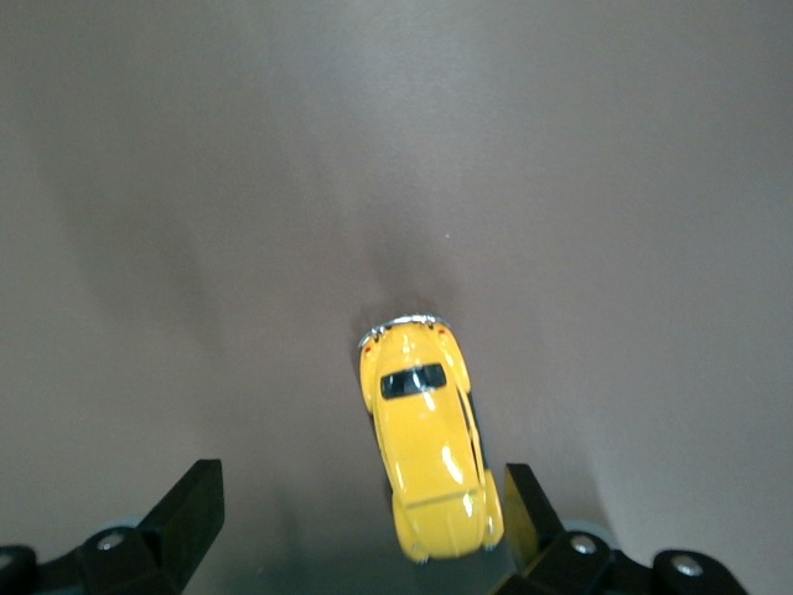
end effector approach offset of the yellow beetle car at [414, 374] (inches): 1.5
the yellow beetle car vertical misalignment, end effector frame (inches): 1.0 up
